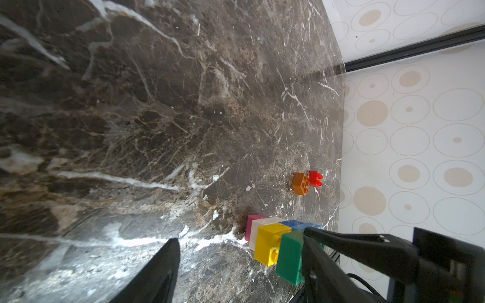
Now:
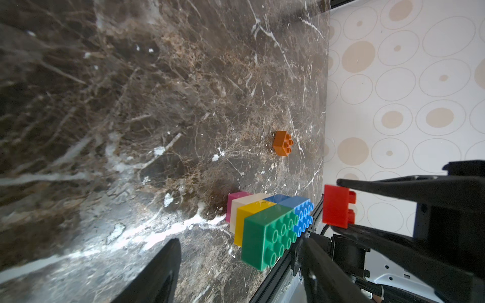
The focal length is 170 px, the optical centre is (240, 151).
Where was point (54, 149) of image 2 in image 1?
[168, 169]
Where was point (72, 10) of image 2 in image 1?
[189, 94]
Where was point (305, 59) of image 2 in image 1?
[322, 113]
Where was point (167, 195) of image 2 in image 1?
[215, 211]
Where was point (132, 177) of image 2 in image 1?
[198, 193]
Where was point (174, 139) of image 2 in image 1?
[225, 170]
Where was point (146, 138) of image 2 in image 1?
[210, 168]
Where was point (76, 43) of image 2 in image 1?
[188, 111]
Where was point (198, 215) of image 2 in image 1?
[231, 233]
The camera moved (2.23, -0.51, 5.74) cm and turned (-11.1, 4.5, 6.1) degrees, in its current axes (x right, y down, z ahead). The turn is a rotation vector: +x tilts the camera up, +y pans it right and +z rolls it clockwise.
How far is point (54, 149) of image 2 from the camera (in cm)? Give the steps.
Same point in image 1: (168, 169)
Lens distortion: small
With the camera's turn undone = (168, 169) rotated by (11.1, -4.5, -6.1) degrees = (153, 145)
Parallax in x = 153 - 54 = 99 px
Pixels from centre = 153 - 240 = -87 px
Depth = (focal length * move right - pixels from centre * move ahead) / parallax = (170 * 2.23 - (-87) * 5.74) / 99 = (379.1 - (-499.38)) / 99 = 878.48 / 99 = 8.9 cm
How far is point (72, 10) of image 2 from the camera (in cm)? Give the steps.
Same point in image 1: (189, 94)
Lens distortion: small, but non-square pixels can throw off triangulation
Depth by eye ≈ 9.2 cm
